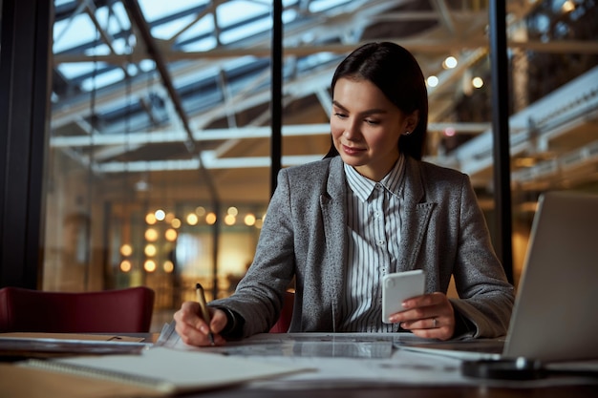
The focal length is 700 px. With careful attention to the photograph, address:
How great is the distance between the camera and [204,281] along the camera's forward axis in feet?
18.3

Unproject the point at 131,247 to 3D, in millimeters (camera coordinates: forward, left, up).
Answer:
(4973, 1195, -347)

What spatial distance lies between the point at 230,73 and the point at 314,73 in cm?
79

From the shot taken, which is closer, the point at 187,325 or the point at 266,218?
the point at 187,325

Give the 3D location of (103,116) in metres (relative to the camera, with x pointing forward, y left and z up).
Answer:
(4.67, 1.31, 0.55)

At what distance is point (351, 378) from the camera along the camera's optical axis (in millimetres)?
1081

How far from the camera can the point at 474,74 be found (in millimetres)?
5750

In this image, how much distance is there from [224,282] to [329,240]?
3618mm

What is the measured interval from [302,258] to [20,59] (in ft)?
6.50

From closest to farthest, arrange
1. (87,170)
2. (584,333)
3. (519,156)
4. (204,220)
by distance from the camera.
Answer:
(584,333)
(87,170)
(204,220)
(519,156)

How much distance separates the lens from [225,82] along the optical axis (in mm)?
6289

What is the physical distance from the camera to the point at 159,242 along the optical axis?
5207 mm

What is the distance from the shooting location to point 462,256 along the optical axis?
2.12 m

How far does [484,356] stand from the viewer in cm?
132

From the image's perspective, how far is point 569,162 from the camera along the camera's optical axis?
28.3ft

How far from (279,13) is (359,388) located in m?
2.72

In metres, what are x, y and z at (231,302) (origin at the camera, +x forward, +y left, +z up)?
(1.79, 0.17, -0.27)

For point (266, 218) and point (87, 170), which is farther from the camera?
point (87, 170)

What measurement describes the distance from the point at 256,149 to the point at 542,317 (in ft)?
15.9

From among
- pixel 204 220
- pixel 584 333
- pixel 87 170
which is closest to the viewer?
pixel 584 333

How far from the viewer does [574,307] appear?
4.11ft

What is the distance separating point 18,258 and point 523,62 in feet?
15.8

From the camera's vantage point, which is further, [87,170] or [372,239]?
[87,170]
